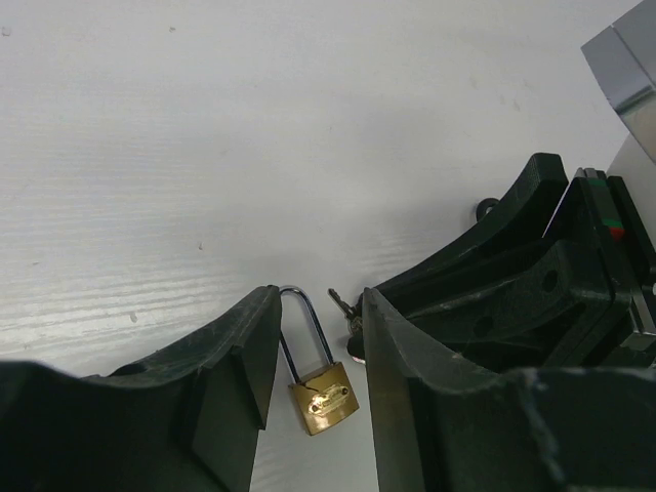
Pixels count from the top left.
Prompt: remaining end effector advance to the shackle?
A: 1.7 cm
B: 2.5 cm
C: 5.4 cm
D: 3.7 cm
Response: D: 3.7 cm

Prompt: Is the target, the shackle, left or right of where the fingers are?
A: left
B: right
Response: A: left

Prompt: Looking at this frame, how far are the fingertips from the brass padlock?
A: 7.7 cm
B: 16.4 cm
C: 34.9 cm
D: 74.5 cm
Response: A: 7.7 cm

